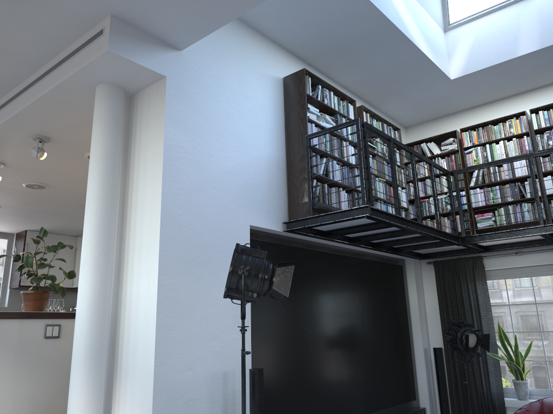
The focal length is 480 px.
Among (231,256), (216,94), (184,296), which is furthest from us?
(216,94)

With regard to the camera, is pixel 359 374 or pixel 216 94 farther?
pixel 359 374

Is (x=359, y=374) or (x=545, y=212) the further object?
(x=545, y=212)

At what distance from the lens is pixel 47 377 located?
4314 millimetres

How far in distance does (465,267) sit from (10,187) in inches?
252

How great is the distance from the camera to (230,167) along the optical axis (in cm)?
429

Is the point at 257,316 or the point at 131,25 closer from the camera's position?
the point at 131,25

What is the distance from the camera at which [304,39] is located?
5.19 m

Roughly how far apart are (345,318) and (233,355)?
1912 mm

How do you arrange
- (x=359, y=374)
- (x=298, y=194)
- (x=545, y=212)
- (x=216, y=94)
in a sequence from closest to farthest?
1. (x=216, y=94)
2. (x=298, y=194)
3. (x=359, y=374)
4. (x=545, y=212)

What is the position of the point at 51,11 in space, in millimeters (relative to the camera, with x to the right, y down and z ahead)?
(-1672, -1317, 3557)

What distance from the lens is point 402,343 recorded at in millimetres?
6300

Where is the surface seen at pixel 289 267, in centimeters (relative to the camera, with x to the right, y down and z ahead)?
(8, 53, 319)

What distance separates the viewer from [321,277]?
521cm

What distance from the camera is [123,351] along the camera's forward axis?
3545 millimetres

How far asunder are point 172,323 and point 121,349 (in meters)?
0.46

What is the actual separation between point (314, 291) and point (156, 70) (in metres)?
2.74

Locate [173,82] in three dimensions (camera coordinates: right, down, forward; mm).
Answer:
(-855, -871, 3957)

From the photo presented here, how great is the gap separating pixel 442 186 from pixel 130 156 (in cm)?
448

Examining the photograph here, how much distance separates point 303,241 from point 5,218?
241 inches

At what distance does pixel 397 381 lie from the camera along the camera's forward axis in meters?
6.01

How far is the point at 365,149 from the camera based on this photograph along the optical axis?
4367mm

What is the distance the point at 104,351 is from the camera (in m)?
3.48
